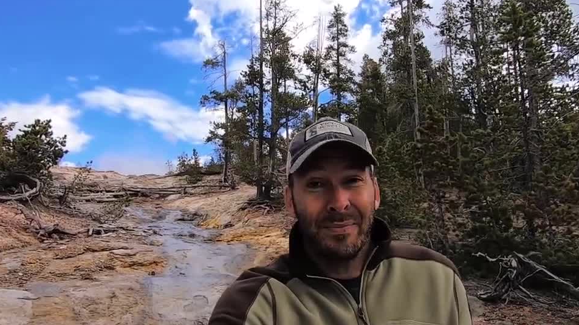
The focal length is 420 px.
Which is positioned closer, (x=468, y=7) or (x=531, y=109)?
(x=531, y=109)

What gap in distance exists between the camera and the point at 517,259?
6.39 metres

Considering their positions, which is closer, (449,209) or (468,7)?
(449,209)

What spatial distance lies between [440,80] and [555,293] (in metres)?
17.3

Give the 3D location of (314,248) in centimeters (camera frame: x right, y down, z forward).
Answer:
(10, 35, 172)

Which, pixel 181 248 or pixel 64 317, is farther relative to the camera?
pixel 181 248

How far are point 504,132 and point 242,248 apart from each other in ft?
20.4

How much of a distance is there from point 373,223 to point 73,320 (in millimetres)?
4373

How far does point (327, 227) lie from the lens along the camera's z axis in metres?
1.70

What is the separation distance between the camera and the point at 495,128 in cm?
854

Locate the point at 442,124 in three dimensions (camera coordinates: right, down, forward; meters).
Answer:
(2.71, -0.67, 7.53)

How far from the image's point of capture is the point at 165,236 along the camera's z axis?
1129 centimetres

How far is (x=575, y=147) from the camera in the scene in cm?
716

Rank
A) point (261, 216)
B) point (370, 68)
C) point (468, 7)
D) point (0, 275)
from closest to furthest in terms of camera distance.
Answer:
point (0, 275), point (261, 216), point (468, 7), point (370, 68)

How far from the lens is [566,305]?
5.87 metres

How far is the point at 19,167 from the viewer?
1275 centimetres

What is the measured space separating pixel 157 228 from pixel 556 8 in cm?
1501

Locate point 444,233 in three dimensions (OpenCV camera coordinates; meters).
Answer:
(2.81, 1.29, 7.67)

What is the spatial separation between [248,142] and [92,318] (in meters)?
16.8

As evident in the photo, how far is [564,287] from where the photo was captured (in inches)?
230

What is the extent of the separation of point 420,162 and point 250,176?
32.7 ft

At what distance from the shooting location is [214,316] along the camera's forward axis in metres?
1.51

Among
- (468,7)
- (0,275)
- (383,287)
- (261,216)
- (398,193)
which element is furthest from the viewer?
(468,7)
